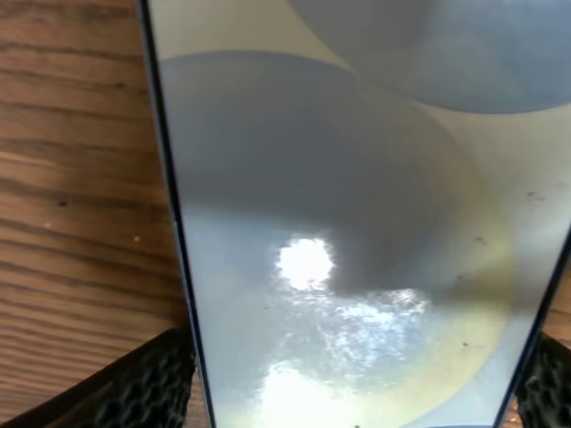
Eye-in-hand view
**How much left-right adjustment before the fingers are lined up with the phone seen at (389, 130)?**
Right 0.9 centimeters.

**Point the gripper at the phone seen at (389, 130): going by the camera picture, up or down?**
Up.

